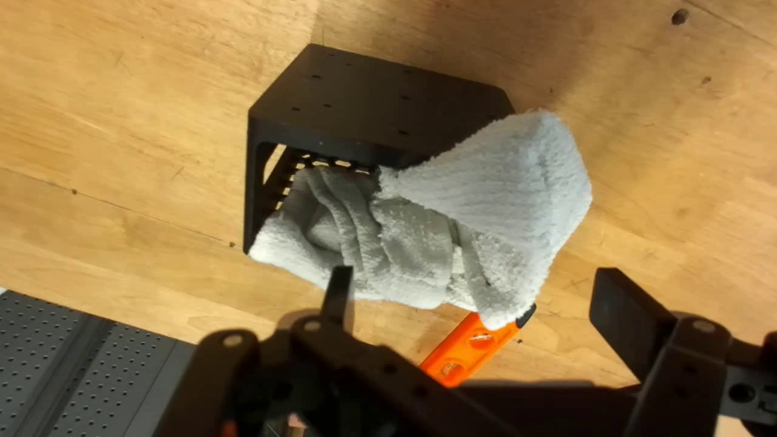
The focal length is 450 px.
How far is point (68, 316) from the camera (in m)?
0.899
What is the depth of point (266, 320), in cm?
44.5
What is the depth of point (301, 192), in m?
0.236
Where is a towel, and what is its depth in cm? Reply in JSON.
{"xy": [419, 237], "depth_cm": 22.0}
